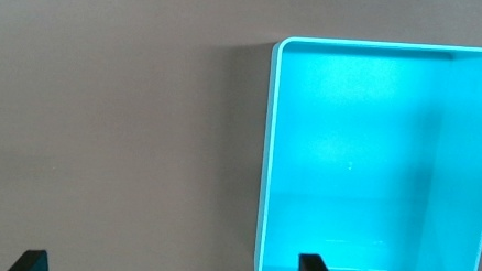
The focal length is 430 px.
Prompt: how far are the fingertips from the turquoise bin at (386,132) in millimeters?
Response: 415 mm

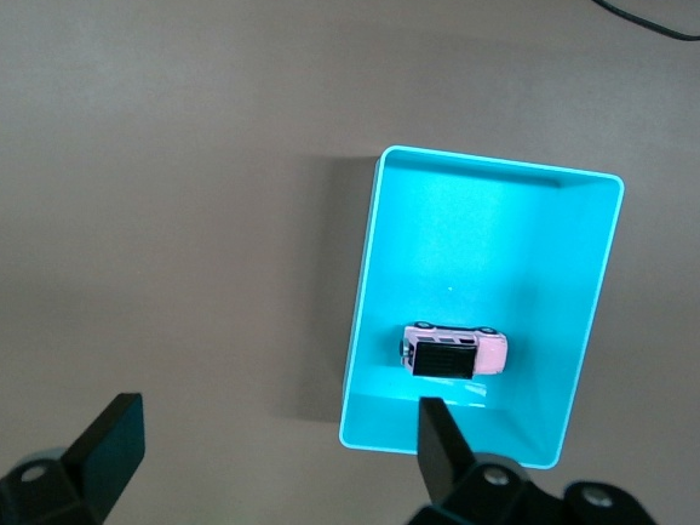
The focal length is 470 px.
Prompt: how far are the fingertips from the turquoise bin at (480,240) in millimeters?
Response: 428 mm

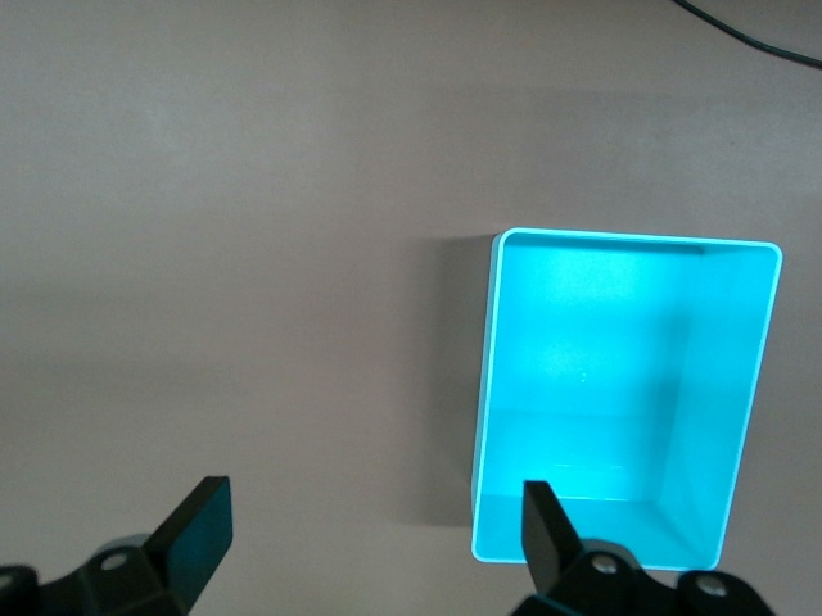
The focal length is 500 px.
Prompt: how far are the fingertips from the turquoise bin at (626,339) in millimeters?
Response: 415 mm

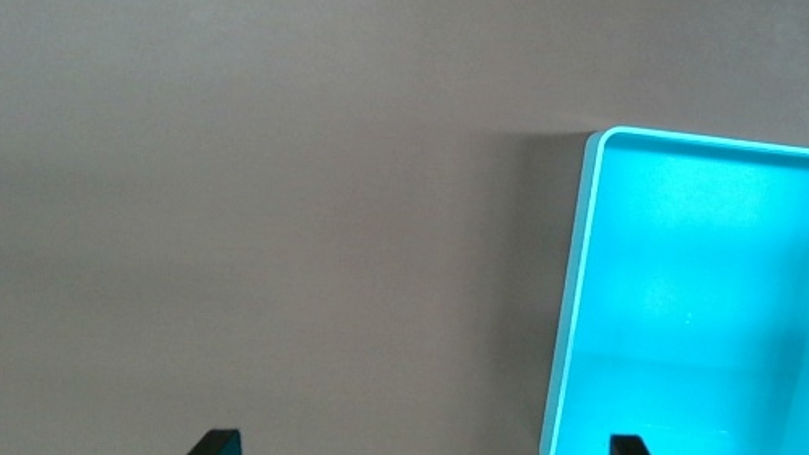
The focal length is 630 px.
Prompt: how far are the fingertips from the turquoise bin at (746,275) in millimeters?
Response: 422 mm

